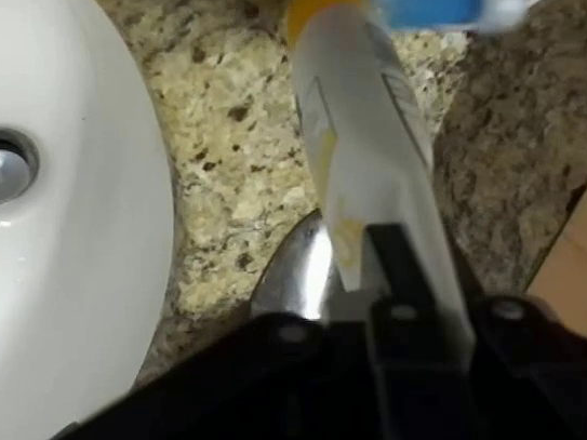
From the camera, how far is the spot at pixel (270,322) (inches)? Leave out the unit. 4.8
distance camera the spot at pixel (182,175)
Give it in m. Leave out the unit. 0.318
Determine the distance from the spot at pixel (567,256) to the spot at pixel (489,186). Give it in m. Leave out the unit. 0.049
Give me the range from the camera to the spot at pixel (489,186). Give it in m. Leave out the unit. 0.347
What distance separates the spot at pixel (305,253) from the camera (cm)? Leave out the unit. 37.1
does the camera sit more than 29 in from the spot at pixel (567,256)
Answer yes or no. No
